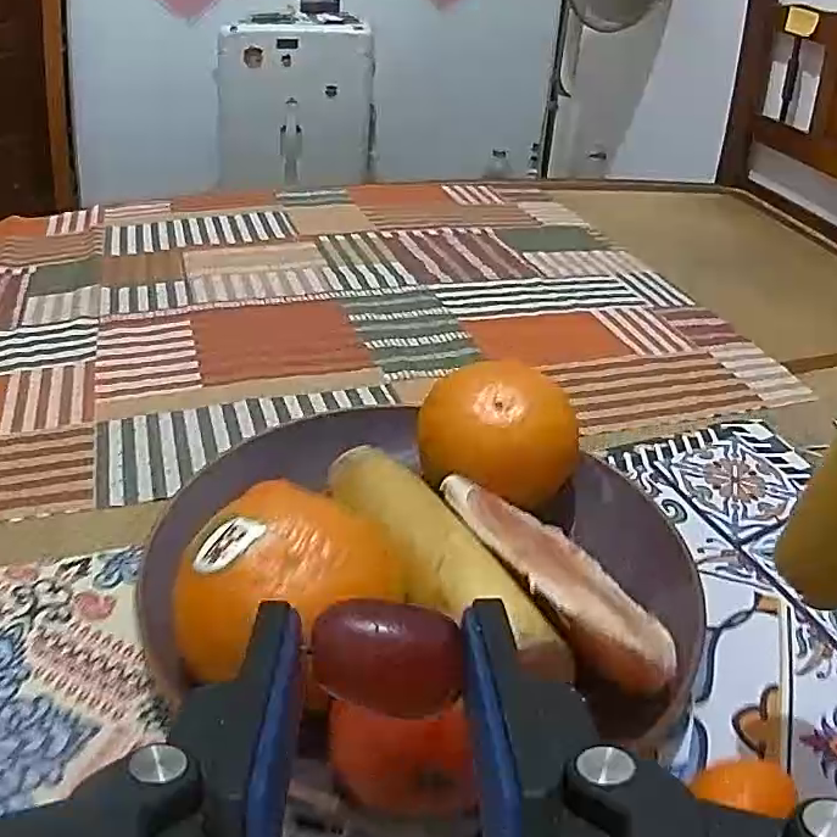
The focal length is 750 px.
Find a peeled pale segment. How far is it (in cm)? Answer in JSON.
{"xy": [569, 587], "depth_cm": 22.0}
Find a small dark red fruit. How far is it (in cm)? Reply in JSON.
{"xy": [386, 654], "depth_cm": 11.2}
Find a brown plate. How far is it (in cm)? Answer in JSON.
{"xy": [642, 502], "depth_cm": 28.6}
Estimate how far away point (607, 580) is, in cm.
22.9
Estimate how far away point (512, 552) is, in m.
0.236
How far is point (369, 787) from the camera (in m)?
0.166
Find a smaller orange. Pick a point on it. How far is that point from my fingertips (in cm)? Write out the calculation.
Where the fingertips would meet: pixel (386, 629), depth ≈ 13.1 cm
Smaller orange: pixel (498, 435), depth ≈ 27.3 cm
Forward = object depth - fingertip depth = 27.3 - 13.1 = 14.2 cm
Right of the fingertips ≈ 4.1 cm
Down from the fingertips ≈ -3.4 cm
Distance = √(forward² + right² + down²) = √(14.2² + 4.1² + (-3.4)²) = 15.2 cm
